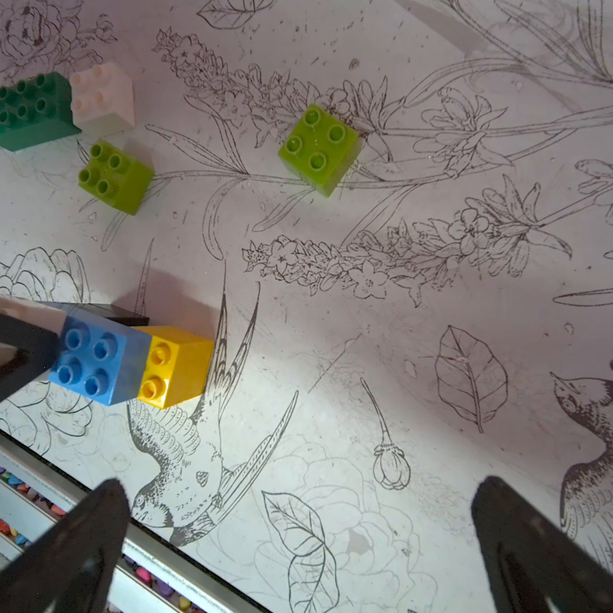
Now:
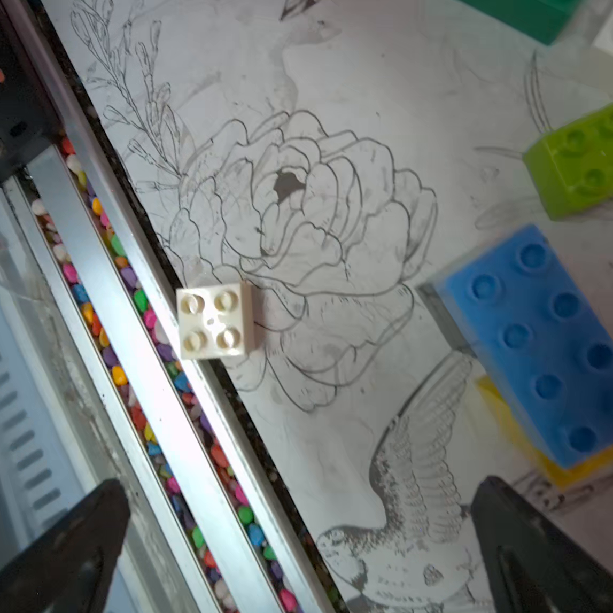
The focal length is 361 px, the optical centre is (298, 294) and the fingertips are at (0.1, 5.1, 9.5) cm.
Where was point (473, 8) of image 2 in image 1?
[37, 145]
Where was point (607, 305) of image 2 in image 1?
[187, 235]
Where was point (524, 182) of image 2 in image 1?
[108, 208]
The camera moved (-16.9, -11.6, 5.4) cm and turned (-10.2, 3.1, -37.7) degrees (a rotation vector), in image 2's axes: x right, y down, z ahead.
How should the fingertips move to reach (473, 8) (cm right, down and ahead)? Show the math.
Match in image 1: (37, 145)
Lens distortion: small
Without the rotation = (37, 145) rotated by (10.2, -3.1, 37.7) degrees = (165, -107)
Shift in x = 165 - 473 = -308 px
Pixels from centre = 165 - 298 = -133 px
Depth = (focal length * move right - pixels from centre * move ahead) / shift = (361 * (-16.9) - (-133) * 5.4) / (-308) = (-6100.9 - (-718.2)) / (-308) = -5382.7 / (-308) = 17.5 cm
Right of the camera ~ 8.5 cm
Down from the camera ~ -13.0 cm
From the fingertips = (right, down, depth) - fingertips = (8.5, -13.0, 17.5) - (0.1, 5.1, 9.5) = (8.4, -18.1, 8.0) cm
Between the fingers? no
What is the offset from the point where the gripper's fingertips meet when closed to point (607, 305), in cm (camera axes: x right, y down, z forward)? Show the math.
Match in image 1: (187, 235)
Lens distortion: small
Without the rotation = (187, 235) rotated by (10.2, -3.1, 37.7) degrees = (245, 102)
Shift in x = 245 - 607 = -362 px
Pixels from centre = 245 - 298 = -53 px
Depth = (focal length * move right - pixels from centre * move ahead) / shift = (361 * (-16.9) - (-53) * 5.4) / (-362) = (-6100.9 - (-286.2)) / (-362) = -5814.7 / (-362) = 16.1 cm
Right of the camera = (x - centre x) * depth / focal length = (607 - 298) * 16.1 / 361 = 13.8 cm
Down from the camera = (y - centre y) * depth / focal length = (305 - 294) * 16.1 / 361 = 0.5 cm
From the fingertips = (right, down, depth) - fingertips = (13.8, 0.5, 16.1) - (0.1, 5.1, 9.5) = (13.7, -4.6, 6.6) cm
Between the fingers? no
